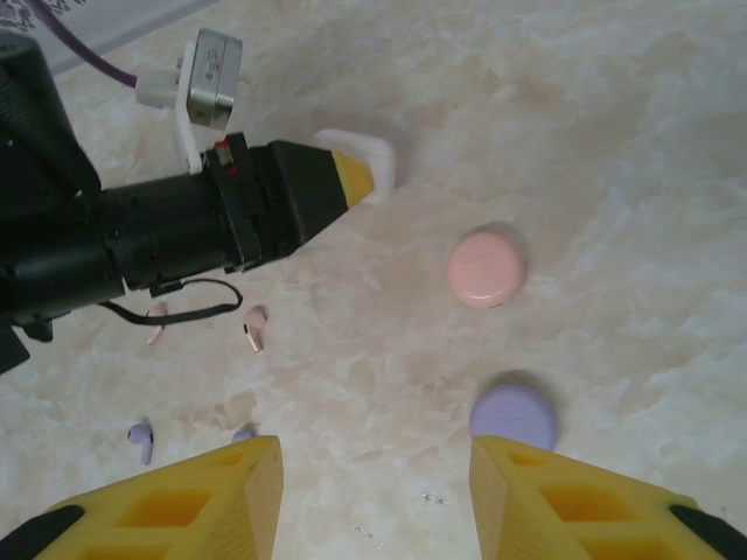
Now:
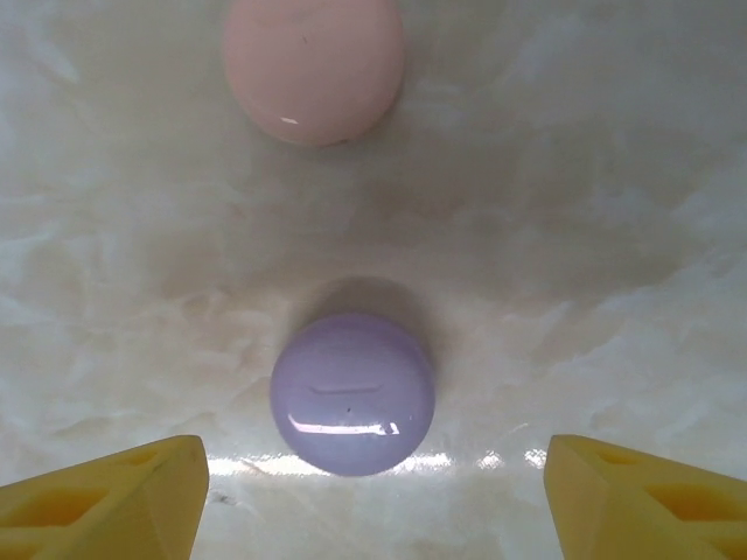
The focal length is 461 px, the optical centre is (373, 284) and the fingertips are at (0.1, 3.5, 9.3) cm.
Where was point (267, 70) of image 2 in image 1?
[465, 278]
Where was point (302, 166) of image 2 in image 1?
[481, 317]
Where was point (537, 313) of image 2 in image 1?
[612, 385]
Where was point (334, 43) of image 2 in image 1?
[492, 266]
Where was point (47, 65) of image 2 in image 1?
[368, 284]
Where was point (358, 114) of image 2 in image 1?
[505, 292]
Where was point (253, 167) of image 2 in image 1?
[458, 320]
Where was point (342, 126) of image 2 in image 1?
[498, 297]
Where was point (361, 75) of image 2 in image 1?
[505, 276]
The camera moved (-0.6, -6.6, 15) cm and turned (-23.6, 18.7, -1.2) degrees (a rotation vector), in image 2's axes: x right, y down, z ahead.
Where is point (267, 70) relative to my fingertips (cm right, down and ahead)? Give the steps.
Match in image 1: (465, 278)
Lens distortion: small
With the camera's turn undone = (465, 278) rotated by (23.6, -18.7, 1.2) degrees = (315, 75)
Shift in x = 315 - 267 = 48 px
Pixels from centre = 315 - 373 = -58 px
Depth = (focal length * move right - pixels from centre * move ahead) / shift = (461 * (-0.6) - (-58) * 15) / 48 = (-276.6 - (-870)) / 48 = 593.4 / 48 = 12.4 cm
Right of the camera = (x - centre x) * depth / focal length = (267 - 373) * 12.4 / 461 = -2.9 cm
Down from the camera = (y - centre y) * depth / focal length = (70 - 284) * 12.4 / 461 = -5.8 cm
From the fingertips = (right, down, depth) - fingertips = (-2.9, -5.8, 12.4) - (0.1, 3.5, 9.3) = (-3.0, -9.3, 3.1) cm
Is that point where the fingertips would close? no
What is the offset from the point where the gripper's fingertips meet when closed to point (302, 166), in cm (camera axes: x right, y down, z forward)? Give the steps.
Match in image 1: (481, 317)
Lens distortion: small
With the camera's turn undone = (481, 317) rotated by (23.6, -18.7, 1.2) degrees = (329, 121)
Shift in y = 121 - 166 = -45 px
Pixels from centre = 121 - 284 = -163 px
Depth = (focal length * move down - pixels from centre * move ahead) / shift = (461 * (-6.6) - (-163) * 15) / (-45) = (-3042.6 - (-2445)) / (-45) = -597.6 / (-45) = 13.3 cm
Right of the camera = (x - centre x) * depth / focal length = (302 - 373) * 13.3 / 461 = -2.0 cm
Down from the camera = (y - centre y) * depth / focal length = (166 - 284) * 13.3 / 461 = -3.4 cm
From the fingertips = (right, down, depth) - fingertips = (-2.0, -3.4, 13.3) - (0.1, 3.5, 9.3) = (-2.1, -6.9, 4.0) cm
Is that point where the fingertips would close? no
